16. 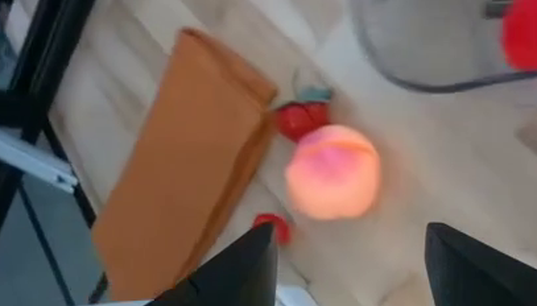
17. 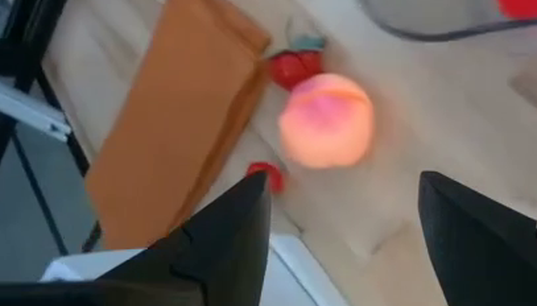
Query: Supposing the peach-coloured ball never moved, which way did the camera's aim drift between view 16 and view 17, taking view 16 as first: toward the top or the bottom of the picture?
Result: the bottom
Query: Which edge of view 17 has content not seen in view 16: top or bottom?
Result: bottom
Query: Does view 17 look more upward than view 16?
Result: no
